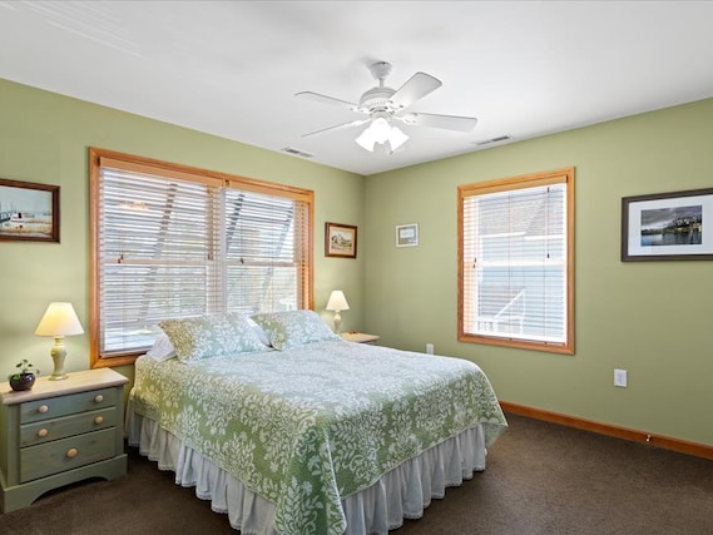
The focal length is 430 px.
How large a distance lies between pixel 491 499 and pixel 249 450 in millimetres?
1444

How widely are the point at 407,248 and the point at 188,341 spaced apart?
8.73ft

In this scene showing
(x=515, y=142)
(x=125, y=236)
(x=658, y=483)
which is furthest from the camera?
(x=515, y=142)

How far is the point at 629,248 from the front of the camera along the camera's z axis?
3349 millimetres

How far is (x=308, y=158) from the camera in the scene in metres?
4.54

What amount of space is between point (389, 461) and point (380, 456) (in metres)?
0.07

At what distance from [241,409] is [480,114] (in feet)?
8.89

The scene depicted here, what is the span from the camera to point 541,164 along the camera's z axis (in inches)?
151

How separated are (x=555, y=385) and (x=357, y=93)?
9.67ft

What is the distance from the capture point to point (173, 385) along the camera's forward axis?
2708 mm

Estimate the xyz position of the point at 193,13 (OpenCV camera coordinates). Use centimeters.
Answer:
(-78, -122, 203)

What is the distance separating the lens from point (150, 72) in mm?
2613

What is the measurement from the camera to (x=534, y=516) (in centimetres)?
231

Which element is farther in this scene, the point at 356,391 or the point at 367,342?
the point at 367,342

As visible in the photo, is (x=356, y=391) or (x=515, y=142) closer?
(x=356, y=391)

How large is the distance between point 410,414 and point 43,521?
202 centimetres

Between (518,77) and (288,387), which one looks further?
(518,77)

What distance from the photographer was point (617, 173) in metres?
3.42

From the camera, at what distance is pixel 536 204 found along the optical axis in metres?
3.91

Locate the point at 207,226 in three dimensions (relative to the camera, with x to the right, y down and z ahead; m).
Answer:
(-1.33, -0.37, 3.79)

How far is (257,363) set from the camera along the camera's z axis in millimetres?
2841

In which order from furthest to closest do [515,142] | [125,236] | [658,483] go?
[515,142], [125,236], [658,483]

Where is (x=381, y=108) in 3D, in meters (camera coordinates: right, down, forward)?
(0.15, -0.94, 2.51)
